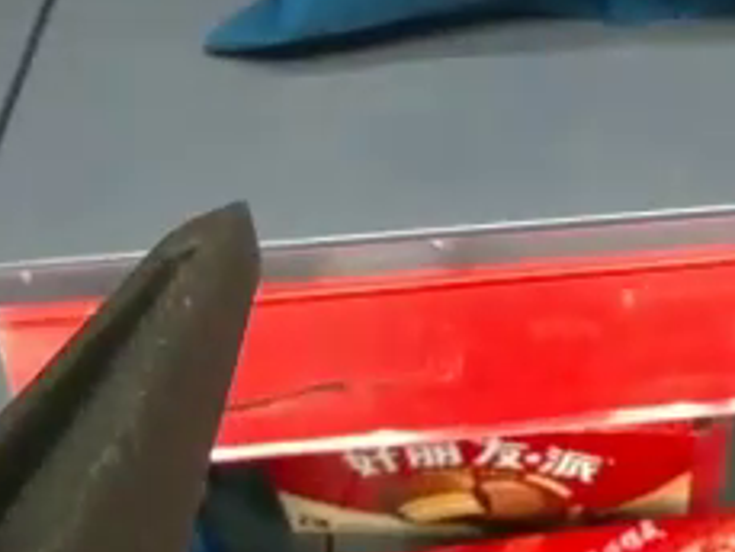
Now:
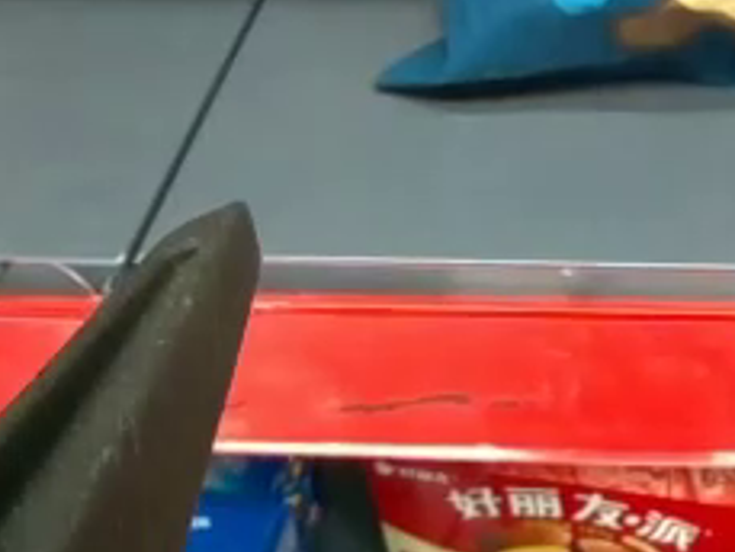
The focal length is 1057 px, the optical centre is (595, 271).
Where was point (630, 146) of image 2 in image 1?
[493, 93]
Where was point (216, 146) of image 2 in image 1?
[32, 133]
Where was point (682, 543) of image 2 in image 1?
[585, 475]
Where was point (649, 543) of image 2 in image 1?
[553, 479]
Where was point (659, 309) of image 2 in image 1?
[542, 270]
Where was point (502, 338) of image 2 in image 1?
[377, 318]
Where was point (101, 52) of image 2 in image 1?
out of view
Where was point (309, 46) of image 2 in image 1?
[126, 9]
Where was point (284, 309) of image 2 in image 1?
hidden
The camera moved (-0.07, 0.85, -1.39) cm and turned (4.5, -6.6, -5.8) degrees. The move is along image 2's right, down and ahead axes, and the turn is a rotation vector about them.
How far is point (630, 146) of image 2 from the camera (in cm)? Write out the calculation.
In image 1: (493, 93)
Lens distortion: small
Without the rotation = (493, 93) rotated by (-4.5, 6.6, 5.8) degrees = (629, 175)
Shift in y = 175 - 146 = 29 px
Pixels from centre = 175 - 271 = -96 px
Depth = (focal length * move down - pixels from centre * move ahead) / shift = (1057 * 0.85 - (-96) * (-1.39)) / 29 = (898.45 - 133.44) / 29 = 765.01 / 29 = 26.4 cm
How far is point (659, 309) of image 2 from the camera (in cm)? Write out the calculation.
In image 1: (542, 270)
Lens distortion: small
Without the rotation = (542, 270) rotated by (-4.5, 6.6, 5.8) degrees = (660, 354)
Shift in y = 354 - 309 = 45 px
Pixels from centre = 354 - 271 = 83 px
Depth = (focal length * move down - pixels from centre * move ahead) / shift = (1057 * 0.85 - 83 * (-1.39)) / 45 = (898.45 - (-115.37)) / 45 = 1013.82 / 45 = 22.5 cm
